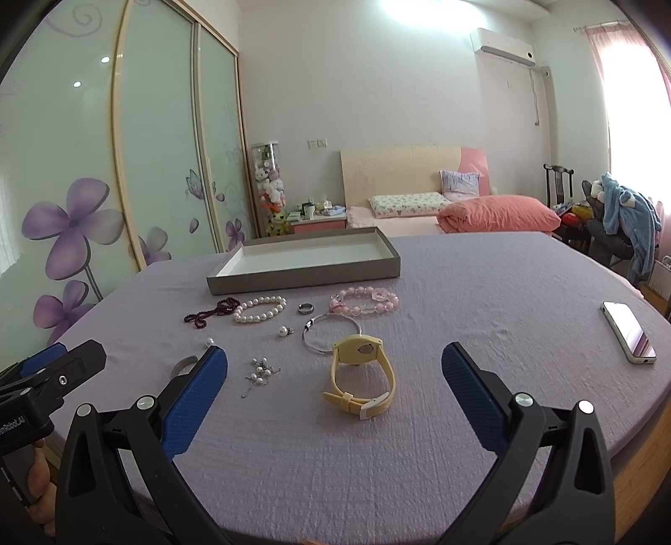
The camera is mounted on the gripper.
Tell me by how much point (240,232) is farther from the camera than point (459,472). Approximately 193.3 cm.
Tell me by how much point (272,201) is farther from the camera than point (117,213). Approximately 149.5 cm.
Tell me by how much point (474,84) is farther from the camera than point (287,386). Approximately 163.2 cm.
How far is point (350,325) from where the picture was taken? Approximately 31.2 cm.
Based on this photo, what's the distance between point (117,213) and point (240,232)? Approximately 134.8 cm.
